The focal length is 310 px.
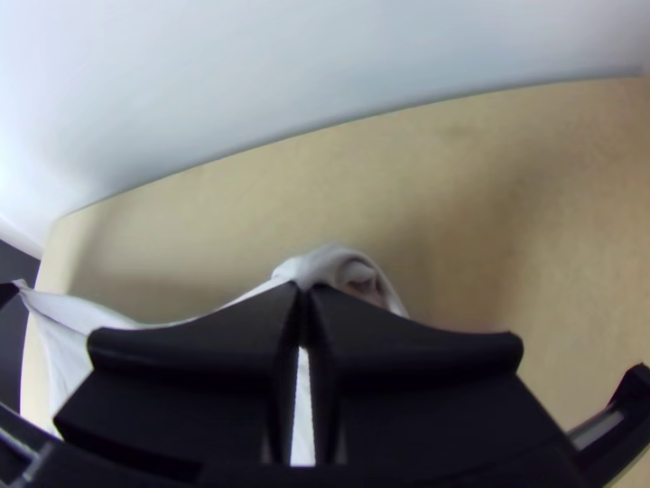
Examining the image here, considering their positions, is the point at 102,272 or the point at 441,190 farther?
the point at 102,272

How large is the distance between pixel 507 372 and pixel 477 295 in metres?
0.158

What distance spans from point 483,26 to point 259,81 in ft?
0.743

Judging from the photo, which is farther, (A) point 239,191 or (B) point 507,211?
(A) point 239,191

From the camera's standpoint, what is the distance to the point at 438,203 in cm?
21.7

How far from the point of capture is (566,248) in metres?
0.165

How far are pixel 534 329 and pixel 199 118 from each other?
1.241 ft

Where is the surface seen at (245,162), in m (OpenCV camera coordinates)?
(-0.086, -0.087, 0.319)

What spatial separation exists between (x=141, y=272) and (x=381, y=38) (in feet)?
1.194

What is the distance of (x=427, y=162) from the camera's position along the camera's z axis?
0.764 ft

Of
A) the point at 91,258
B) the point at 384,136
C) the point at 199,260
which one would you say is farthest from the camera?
the point at 91,258

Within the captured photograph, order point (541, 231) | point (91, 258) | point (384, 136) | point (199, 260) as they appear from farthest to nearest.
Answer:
point (91, 258) → point (199, 260) → point (384, 136) → point (541, 231)

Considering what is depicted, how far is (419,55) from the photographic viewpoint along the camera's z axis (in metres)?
0.241

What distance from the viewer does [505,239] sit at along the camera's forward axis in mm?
188

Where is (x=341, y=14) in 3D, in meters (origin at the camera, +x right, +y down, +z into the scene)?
(0.017, -0.187, 0.205)

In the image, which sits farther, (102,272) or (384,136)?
(102,272)

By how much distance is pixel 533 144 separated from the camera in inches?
7.79

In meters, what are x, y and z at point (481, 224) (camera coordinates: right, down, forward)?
(0.110, -0.011, 0.199)

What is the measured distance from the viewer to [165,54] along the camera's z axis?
22.8cm

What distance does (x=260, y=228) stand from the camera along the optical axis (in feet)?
0.907

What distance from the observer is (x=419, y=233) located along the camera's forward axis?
0.216 meters

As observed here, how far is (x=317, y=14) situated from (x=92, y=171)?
431mm
